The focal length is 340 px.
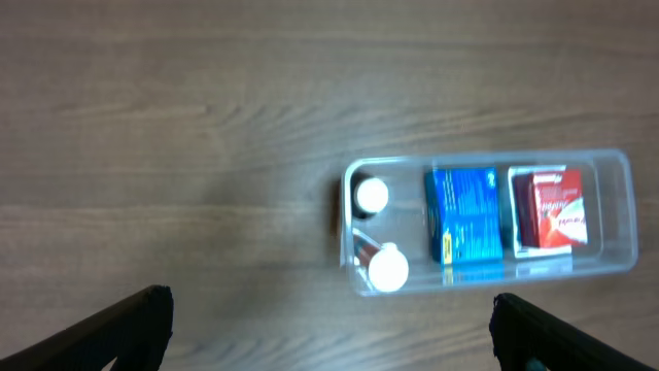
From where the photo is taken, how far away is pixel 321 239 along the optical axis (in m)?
0.411

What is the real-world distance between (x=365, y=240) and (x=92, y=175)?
0.322m

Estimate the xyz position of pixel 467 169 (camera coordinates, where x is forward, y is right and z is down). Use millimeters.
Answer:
(408, 167, -21)

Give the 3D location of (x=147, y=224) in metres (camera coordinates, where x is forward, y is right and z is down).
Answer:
(0.386, -0.213, 0.043)

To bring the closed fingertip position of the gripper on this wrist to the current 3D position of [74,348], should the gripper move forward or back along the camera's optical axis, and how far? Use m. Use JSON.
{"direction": "back", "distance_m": 0.034}

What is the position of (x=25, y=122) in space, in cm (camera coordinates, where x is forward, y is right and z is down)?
(37.6, -34.8, -7.3)

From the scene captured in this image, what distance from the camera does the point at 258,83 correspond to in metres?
0.412

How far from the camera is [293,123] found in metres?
0.415

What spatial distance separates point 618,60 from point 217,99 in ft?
1.856

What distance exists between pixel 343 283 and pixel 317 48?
0.297m

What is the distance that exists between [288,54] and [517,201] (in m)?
0.330

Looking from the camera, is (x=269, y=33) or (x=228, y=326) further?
(x=269, y=33)

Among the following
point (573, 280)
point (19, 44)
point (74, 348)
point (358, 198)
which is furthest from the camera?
point (573, 280)

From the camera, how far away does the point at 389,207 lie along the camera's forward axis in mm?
424

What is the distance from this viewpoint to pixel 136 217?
385 mm

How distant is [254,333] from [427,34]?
44.0 cm

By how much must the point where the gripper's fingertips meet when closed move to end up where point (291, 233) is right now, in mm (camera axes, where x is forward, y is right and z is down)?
(311, -47, 23)

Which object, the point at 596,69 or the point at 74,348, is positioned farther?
the point at 596,69

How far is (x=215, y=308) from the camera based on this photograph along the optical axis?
0.390 meters

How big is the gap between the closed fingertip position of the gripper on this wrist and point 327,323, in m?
0.338

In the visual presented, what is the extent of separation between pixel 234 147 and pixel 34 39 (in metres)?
0.258

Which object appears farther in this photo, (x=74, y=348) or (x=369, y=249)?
(x=369, y=249)

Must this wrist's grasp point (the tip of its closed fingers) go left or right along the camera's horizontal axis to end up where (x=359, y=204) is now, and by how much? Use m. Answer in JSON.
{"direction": "right", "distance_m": 0.027}

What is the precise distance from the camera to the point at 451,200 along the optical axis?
397 mm

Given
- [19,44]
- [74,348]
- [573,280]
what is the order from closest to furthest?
1. [74,348]
2. [19,44]
3. [573,280]

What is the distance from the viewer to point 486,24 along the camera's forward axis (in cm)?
45.8

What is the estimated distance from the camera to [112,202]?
382mm
